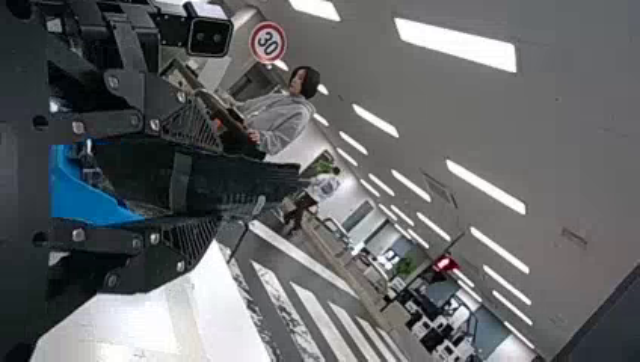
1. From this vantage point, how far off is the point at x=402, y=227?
7.79 m.
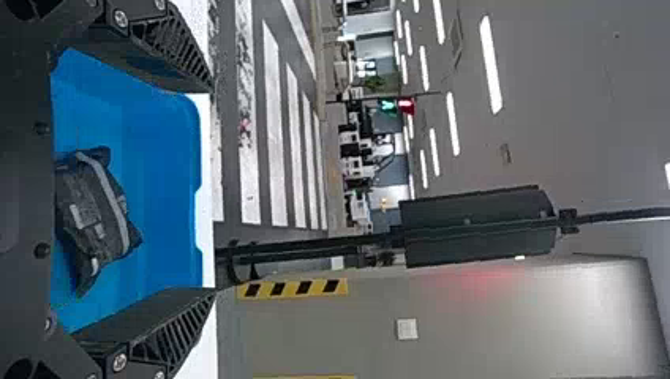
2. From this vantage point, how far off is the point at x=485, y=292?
2.24 m.
